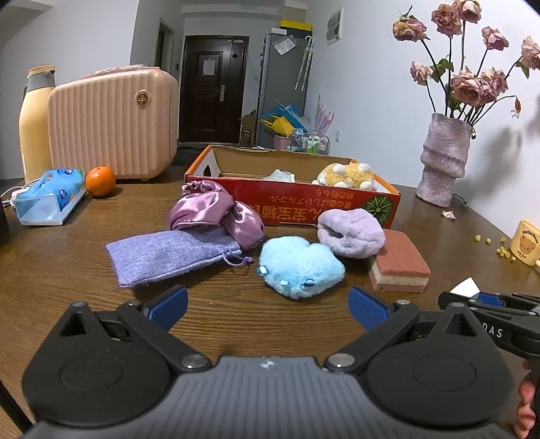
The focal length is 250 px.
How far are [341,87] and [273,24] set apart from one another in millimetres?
3148

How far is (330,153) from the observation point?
6.541 feet

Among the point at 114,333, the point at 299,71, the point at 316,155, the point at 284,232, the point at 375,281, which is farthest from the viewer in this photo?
the point at 299,71

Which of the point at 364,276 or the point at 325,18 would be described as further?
the point at 325,18

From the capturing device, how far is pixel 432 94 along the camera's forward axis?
0.775 m

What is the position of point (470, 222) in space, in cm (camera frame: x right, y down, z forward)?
(52.6, -1.0, 50.4)

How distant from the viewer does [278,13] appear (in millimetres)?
3193

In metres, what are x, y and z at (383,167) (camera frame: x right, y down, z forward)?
(0.614, -0.309, 1.224)

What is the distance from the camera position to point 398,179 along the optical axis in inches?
43.04

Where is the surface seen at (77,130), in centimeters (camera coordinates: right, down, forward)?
(-40.4, -20.0, 39.0)

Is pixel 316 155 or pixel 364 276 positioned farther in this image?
pixel 316 155

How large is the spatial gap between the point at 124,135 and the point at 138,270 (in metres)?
0.353

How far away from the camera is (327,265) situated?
0.243 metres

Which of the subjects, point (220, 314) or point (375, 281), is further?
point (375, 281)

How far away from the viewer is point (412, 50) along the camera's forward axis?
83.6cm

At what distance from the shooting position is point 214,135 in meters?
4.586

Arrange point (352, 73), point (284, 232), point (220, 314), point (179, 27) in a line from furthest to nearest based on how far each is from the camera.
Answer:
1. point (179, 27)
2. point (352, 73)
3. point (284, 232)
4. point (220, 314)

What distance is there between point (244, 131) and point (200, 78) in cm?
136.5

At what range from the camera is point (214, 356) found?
0.176 metres

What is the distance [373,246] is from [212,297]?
0.586ft

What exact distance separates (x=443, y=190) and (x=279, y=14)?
173.06 inches

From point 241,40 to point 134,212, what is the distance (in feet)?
15.515

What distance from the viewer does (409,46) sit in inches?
33.43
